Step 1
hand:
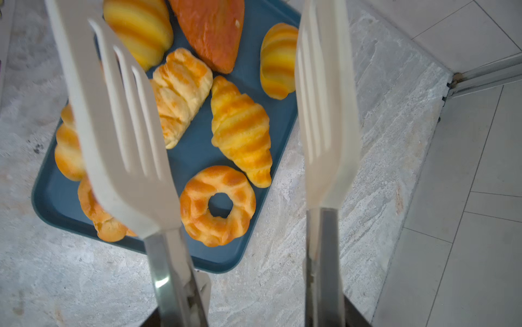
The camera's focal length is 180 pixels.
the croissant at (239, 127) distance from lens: 23 cm
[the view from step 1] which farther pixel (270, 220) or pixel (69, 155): pixel (270, 220)
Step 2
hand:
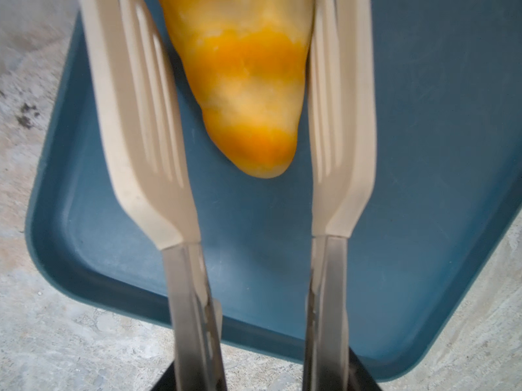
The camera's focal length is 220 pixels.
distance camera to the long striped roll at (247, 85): 8 cm
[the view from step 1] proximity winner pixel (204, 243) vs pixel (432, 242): pixel (204, 243)
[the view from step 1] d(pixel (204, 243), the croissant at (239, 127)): 15 cm
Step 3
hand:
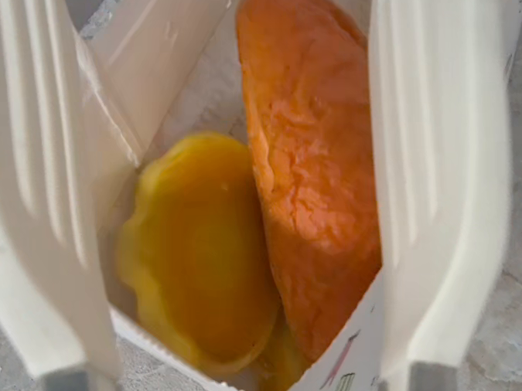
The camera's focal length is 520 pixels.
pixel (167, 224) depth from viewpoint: 19 cm
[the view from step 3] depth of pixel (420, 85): 8 cm
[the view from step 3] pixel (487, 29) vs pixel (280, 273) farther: pixel (280, 273)
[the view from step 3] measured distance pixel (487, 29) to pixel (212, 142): 15 cm
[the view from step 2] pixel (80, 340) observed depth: 13 cm
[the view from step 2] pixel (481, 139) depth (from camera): 15 cm
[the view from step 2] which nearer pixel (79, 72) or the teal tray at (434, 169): pixel (79, 72)
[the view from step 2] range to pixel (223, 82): 8 cm
